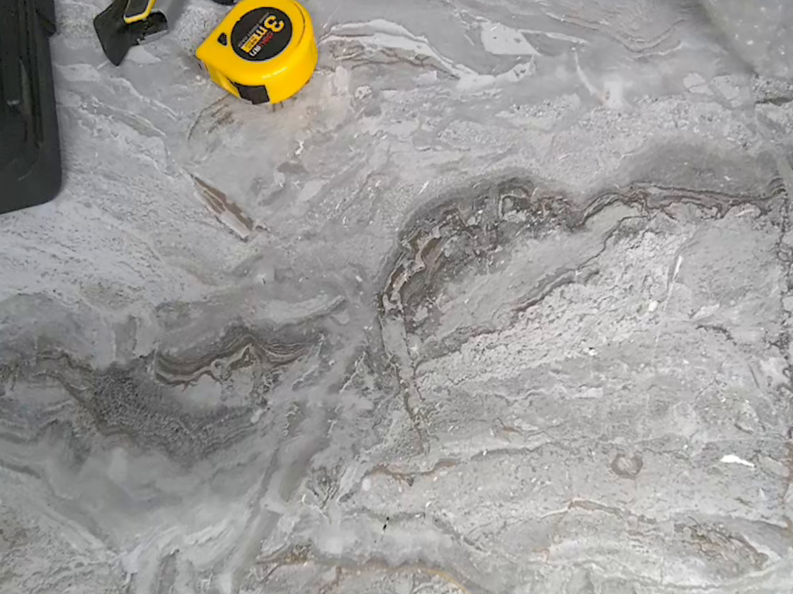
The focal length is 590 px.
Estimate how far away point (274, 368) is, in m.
0.304
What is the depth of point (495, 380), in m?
0.295
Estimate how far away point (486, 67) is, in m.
0.342
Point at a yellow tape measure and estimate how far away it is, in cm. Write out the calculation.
Position in the image: (255, 53)
Endpoints: (229, 91), (304, 7)
Apparent size = sqrt((304 - 229)^2 + (91 - 7)^2) = 113 px
Actual size: about 6.1 cm
Distance from the camera = focal length * actual size / apparent size = 590 * 6.1 / 113 = 31.8 cm
